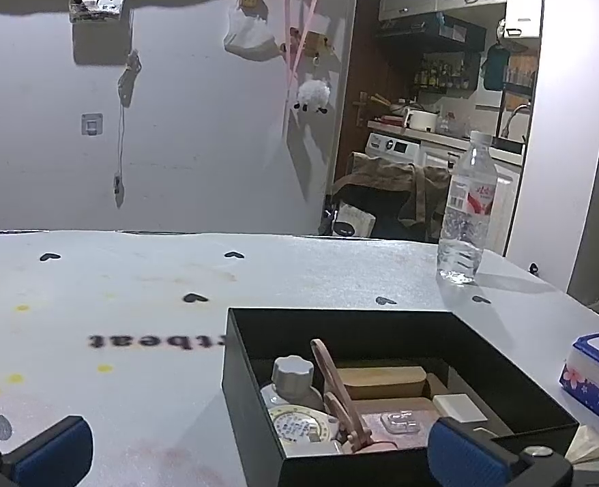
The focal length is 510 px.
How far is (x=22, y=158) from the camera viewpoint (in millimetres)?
1176

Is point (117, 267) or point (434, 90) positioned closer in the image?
point (117, 267)

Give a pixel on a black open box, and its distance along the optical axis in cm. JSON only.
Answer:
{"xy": [262, 344], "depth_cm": 39.0}

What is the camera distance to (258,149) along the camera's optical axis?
136.8 cm

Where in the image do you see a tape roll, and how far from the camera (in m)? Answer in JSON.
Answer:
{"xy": [296, 424], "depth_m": 0.324}

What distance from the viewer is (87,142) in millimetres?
1224

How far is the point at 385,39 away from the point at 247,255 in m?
3.20

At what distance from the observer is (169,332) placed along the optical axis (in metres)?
0.47

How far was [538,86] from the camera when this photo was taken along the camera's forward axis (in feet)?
6.52

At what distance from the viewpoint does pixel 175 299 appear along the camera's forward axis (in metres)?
0.54

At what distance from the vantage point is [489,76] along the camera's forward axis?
2.96 metres

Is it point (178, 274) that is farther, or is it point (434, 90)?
point (434, 90)

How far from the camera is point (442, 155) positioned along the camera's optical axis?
8.833 feet

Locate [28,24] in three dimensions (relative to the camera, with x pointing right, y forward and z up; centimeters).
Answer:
(-66.4, 107.8, 57.8)

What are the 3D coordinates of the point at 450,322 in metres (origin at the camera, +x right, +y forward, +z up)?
(0.131, 0.425, -0.066)

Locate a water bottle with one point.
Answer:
[466, 214]

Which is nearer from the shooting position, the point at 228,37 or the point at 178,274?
the point at 178,274

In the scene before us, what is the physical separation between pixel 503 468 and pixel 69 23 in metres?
1.34

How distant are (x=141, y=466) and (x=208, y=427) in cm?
6.3

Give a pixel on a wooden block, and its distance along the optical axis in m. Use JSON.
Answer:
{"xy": [381, 381], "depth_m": 0.380}

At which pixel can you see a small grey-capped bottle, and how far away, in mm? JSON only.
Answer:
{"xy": [293, 374], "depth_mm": 355}

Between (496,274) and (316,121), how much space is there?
74.7cm
